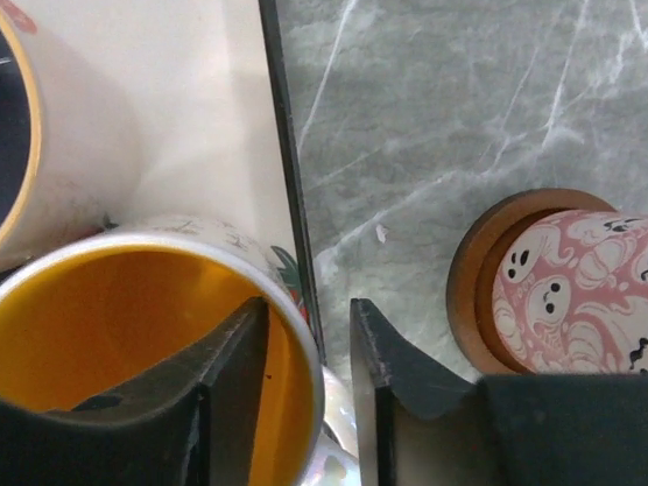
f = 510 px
closer one? pixel [273, 36] / pixel [328, 484]
Answer:
Pixel [273, 36] is closest.
How far from pixel [528, 367] is pixel [216, 347]?
Answer:
About 18.3 cm apart.
Depth check: which is nearer the camera, pixel [173, 395] or pixel [449, 58]?
Answer:
Pixel [173, 395] is nearer.
Tell me the distance between the camera and pixel [216, 347].
Answer:
Around 10.1 cm.
pixel [528, 367] further than 60 cm from cam
Answer:
No.
